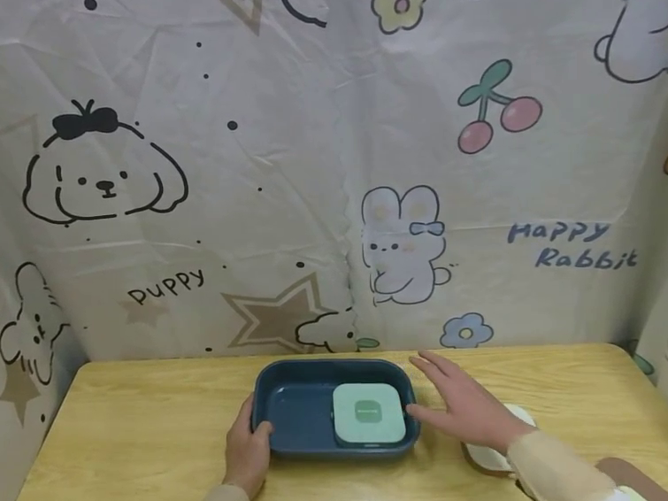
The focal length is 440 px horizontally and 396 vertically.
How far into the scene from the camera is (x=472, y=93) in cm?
59.2

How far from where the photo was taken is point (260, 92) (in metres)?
0.53

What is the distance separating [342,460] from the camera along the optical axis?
683mm

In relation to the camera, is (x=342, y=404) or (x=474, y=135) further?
(x=342, y=404)

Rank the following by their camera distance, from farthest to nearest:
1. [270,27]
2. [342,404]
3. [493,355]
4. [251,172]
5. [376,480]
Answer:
[493,355], [342,404], [376,480], [251,172], [270,27]

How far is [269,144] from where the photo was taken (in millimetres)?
574

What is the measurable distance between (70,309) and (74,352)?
14.9cm

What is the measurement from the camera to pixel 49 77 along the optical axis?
476 mm

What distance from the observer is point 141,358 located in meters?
0.83

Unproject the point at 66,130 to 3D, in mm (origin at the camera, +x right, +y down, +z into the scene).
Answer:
(-347, -173, 523)

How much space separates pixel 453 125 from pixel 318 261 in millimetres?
290

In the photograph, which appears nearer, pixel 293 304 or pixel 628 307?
pixel 293 304

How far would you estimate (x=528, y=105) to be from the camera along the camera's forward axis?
24.25 inches

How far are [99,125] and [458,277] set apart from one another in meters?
0.62

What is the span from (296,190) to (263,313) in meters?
0.27

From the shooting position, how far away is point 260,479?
60.0cm

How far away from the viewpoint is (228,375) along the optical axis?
81.1 cm

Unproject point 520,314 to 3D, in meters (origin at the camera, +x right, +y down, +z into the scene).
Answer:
(0.324, 0.123, 0.840)

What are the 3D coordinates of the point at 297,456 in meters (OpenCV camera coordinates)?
(-0.057, 0.343, 0.680)

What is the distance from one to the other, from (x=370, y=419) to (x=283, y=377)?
155mm

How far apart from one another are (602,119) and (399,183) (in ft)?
0.90

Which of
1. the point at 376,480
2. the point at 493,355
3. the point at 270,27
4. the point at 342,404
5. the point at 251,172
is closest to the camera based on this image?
the point at 270,27

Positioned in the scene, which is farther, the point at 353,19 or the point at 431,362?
the point at 431,362
